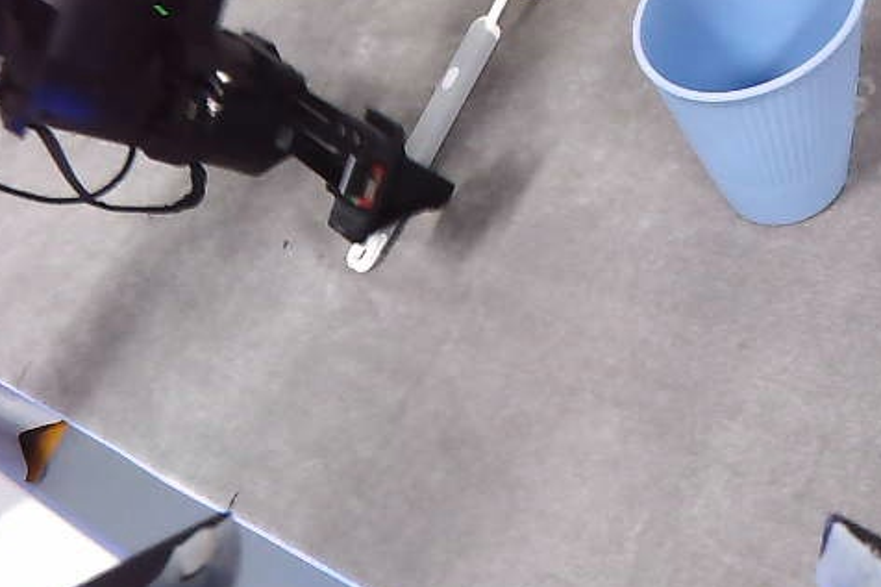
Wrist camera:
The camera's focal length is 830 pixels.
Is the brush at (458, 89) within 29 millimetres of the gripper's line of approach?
No
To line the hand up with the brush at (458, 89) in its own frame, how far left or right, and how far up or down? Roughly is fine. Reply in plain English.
Shift 43 millimetres left and 51 millimetres up.
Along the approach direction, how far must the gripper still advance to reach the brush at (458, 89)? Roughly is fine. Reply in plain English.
About 392 millimetres.
